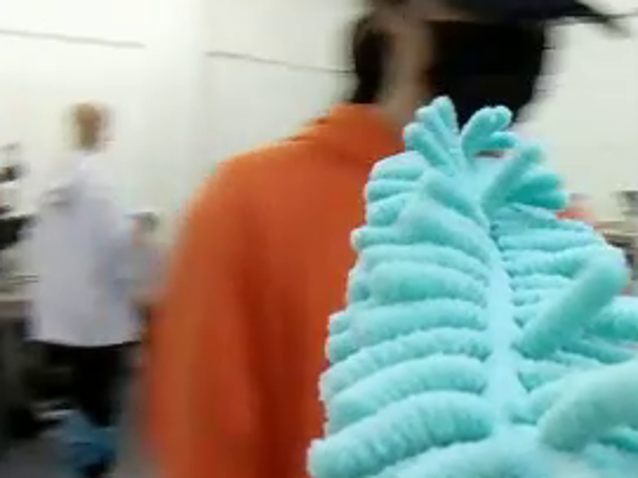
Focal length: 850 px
What's the depth to the spot at pixel 224,55?
22.2 feet.

What's the depth to the spot at pixel 5,62?
20.1 feet.

What's the depth to the spot at pixel 224,448?
2.2 feet.

What's the depth to the spot at pixel 177,116?
22.0 feet.

What's the depth to the spot at pixel 311,352?
2.2 feet.

What's the depth to the spot at pixel 246,118?
22.7 feet.

Estimate depth: the spot at pixel 293,64.
23.1 feet.

